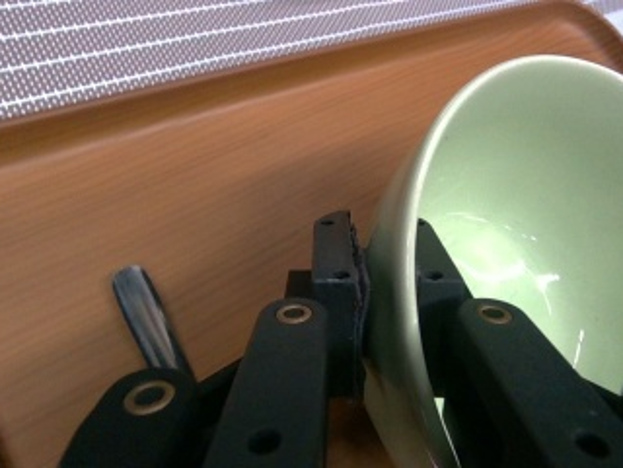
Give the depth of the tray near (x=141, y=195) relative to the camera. 13.6 cm.
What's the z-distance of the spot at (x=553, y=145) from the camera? 13.4 cm.
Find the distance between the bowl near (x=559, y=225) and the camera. 15.7 cm.
